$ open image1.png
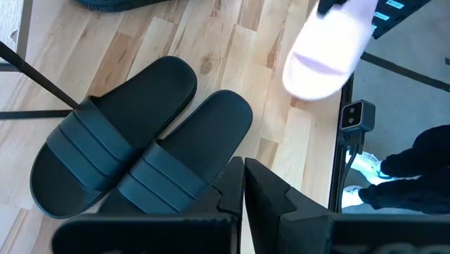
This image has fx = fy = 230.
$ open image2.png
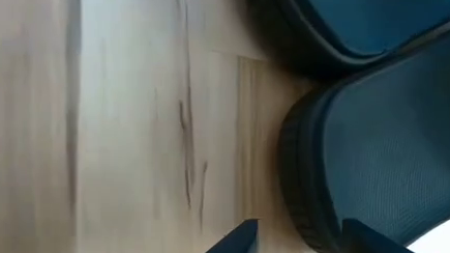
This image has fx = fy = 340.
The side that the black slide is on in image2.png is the right.
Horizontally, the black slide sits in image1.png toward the left.
